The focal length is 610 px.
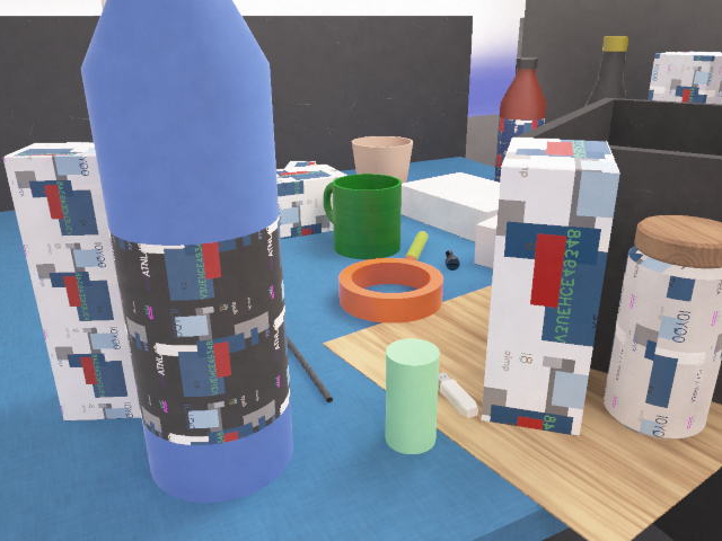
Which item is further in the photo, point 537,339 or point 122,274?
point 537,339

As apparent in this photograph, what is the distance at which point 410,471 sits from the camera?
36.8cm

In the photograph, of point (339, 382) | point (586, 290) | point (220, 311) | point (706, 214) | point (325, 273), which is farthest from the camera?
point (325, 273)

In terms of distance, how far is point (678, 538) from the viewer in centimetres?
108.5

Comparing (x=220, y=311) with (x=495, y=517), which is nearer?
(x=220, y=311)

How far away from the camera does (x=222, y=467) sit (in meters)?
0.34

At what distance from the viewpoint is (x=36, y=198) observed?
36.0 cm

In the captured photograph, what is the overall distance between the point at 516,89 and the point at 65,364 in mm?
697

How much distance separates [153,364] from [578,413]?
26.0cm

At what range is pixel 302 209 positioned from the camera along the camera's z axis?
761 millimetres

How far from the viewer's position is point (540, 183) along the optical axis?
1.126 ft

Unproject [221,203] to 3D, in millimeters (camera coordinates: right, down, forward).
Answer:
(-65, -31, 287)

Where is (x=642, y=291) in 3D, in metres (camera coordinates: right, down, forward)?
(0.169, 0.013, 0.365)

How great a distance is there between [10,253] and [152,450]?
1.624ft

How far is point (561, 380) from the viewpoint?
0.38 m

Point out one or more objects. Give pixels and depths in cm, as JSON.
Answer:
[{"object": "cylinder", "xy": [412, 395], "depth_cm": 36.6}, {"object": "plug", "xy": [457, 396], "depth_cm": 42.3}, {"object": "jar", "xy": [672, 324], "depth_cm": 35.7}]

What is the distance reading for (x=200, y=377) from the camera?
1.034ft
